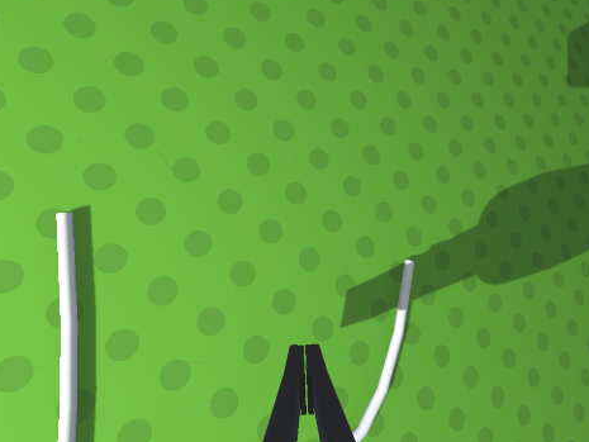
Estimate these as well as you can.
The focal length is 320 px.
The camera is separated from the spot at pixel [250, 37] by 21.3 centimeters.
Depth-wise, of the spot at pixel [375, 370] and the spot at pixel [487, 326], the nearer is the spot at pixel [375, 370].
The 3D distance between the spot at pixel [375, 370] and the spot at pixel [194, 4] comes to 26.4 centimeters.
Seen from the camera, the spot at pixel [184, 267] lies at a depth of 17.6 centimeters.
